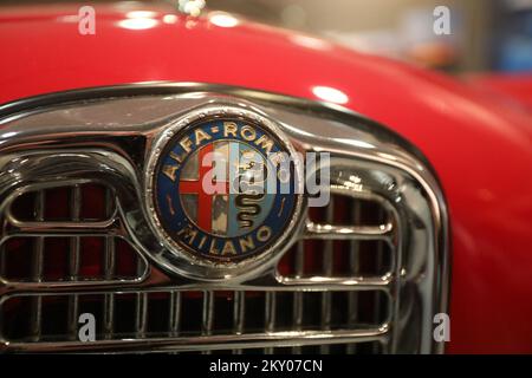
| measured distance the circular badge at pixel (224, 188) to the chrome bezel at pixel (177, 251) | 0.030 m |
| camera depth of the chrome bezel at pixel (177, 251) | 0.388 m |
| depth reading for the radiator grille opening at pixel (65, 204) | 0.390 m |
